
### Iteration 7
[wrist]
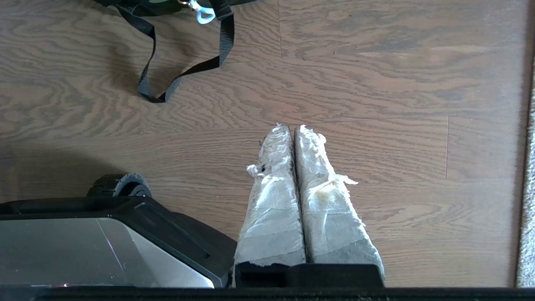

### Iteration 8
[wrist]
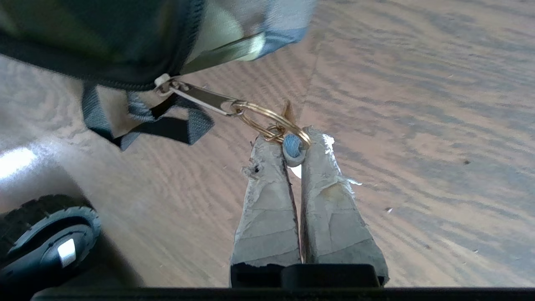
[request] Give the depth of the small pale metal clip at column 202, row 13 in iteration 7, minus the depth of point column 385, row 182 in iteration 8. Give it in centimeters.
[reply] 23.6 cm.
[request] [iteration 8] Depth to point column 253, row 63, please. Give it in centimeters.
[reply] 25.4 cm.
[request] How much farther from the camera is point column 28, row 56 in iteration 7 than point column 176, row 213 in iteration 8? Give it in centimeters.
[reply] 18.1 cm.
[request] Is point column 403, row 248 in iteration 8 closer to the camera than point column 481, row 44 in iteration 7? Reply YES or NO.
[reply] YES.
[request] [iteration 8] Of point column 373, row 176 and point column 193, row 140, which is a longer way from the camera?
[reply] Point column 193, row 140.
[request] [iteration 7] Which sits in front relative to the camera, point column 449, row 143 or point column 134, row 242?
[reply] Point column 134, row 242.
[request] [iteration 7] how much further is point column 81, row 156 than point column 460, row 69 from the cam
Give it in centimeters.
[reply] 9.1 cm.
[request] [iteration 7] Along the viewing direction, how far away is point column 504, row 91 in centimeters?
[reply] 50.5 cm.
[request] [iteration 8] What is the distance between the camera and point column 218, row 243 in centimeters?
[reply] 36.7 cm.
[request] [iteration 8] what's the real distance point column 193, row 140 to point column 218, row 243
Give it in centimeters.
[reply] 15.1 cm.
